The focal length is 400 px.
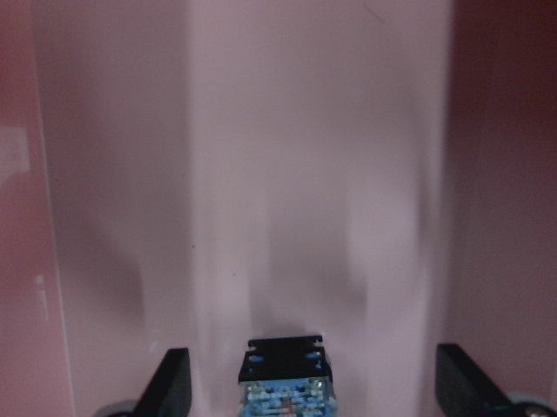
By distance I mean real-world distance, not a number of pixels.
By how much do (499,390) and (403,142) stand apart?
0.089 meters

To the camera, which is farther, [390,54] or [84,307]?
[84,307]

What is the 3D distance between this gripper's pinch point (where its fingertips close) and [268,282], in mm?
33

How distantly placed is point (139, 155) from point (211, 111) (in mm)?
33

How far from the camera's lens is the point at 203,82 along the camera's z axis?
0.500 feet

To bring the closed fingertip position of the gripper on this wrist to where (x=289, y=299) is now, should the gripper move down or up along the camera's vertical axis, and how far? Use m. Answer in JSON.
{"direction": "up", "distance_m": 0.020}

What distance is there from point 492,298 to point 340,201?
0.076m

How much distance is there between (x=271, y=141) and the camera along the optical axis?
0.156 m

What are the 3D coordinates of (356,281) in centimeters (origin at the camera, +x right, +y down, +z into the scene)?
(3.2, 2.9, 16.7)

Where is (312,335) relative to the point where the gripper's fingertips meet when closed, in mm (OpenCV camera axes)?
(2, -4, 11)

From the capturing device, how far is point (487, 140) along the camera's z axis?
0.155 m

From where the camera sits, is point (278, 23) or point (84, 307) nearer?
point (278, 23)

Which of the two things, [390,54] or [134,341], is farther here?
[134,341]

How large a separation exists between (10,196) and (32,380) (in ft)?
0.253

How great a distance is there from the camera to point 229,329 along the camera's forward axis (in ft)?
0.564

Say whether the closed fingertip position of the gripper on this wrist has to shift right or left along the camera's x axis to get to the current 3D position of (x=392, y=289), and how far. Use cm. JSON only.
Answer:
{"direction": "right", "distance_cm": 3.5}

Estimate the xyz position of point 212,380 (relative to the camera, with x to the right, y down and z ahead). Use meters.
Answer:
(-0.029, 0.075, 0.177)

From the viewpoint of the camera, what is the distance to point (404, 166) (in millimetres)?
157

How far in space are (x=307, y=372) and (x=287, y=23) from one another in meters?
0.128

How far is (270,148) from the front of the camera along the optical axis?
0.157 meters

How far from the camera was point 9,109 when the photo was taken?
0.145m

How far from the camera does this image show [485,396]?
0.111m

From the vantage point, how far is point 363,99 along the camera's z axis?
0.501ft

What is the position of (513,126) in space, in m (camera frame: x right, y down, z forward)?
(0.089, -0.032, 0.154)

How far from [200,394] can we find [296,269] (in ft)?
0.236
